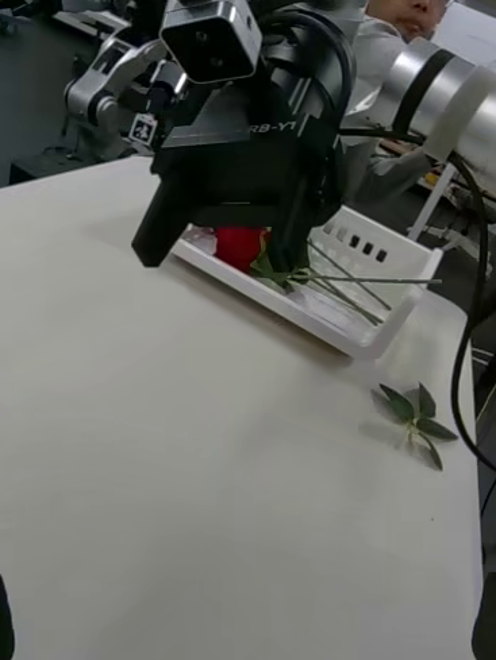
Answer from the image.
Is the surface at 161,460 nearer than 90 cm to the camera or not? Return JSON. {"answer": true}
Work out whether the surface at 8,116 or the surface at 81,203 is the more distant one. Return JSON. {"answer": "surface at 8,116"}
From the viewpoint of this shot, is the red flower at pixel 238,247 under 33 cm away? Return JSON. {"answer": false}
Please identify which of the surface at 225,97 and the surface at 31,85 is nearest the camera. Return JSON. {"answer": "surface at 225,97"}
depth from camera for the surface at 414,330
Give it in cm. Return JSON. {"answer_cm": 85.5}
